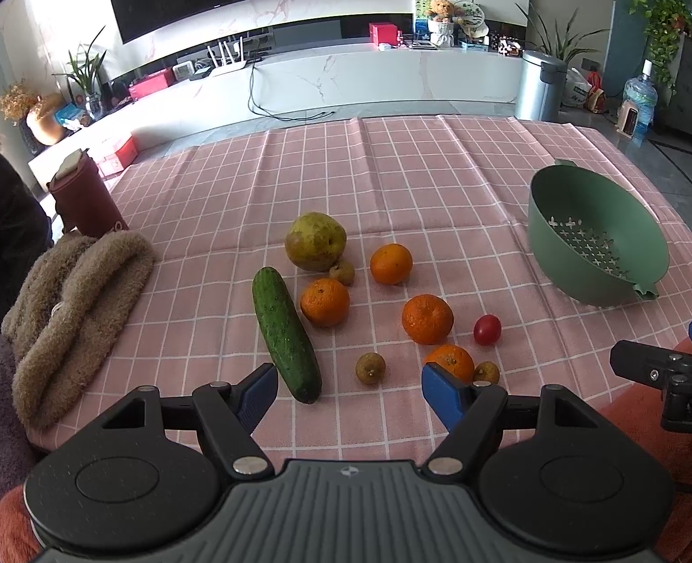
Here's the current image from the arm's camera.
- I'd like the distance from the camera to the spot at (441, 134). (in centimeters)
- It's roughly 55.0 centimeters from the lens.
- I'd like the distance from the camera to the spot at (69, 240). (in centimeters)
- It's roughly 36.1 centimeters from the lens.
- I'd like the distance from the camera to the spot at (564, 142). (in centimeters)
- It's roughly 53.8 centimeters from the lens.
